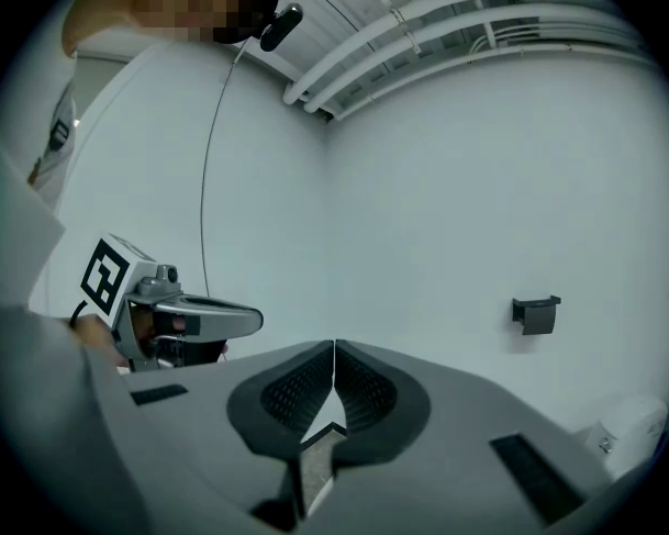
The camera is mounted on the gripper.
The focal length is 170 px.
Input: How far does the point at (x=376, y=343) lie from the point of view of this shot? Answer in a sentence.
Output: The point at (x=376, y=343) has a depth from the camera of 89.4 cm.
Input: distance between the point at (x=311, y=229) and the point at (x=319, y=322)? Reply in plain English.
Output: Straight-line distance, the point at (x=311, y=229) to the point at (x=319, y=322): 62.7 cm.
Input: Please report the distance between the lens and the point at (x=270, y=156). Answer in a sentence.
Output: Seen from the camera, the point at (x=270, y=156) lies at a depth of 87.7 cm.
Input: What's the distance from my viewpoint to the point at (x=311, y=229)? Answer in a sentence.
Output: By my estimate, the point at (x=311, y=229) is 108.9 cm from the camera.
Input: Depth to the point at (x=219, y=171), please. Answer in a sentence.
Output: The distance between the lens and the point at (x=219, y=171) is 66.1 cm.
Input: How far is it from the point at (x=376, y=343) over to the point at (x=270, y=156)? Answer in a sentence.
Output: Taking depth into account, the point at (x=376, y=343) and the point at (x=270, y=156) are 129.2 cm apart.
